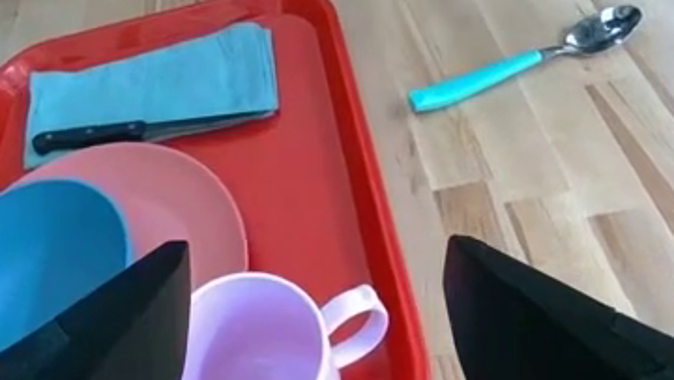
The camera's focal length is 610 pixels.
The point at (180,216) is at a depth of 44.9 cm.
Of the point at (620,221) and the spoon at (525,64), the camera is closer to the point at (620,221).
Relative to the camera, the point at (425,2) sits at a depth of 56.9 cm.
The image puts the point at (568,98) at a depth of 48.2 cm.
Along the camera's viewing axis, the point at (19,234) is 41.1 cm out.
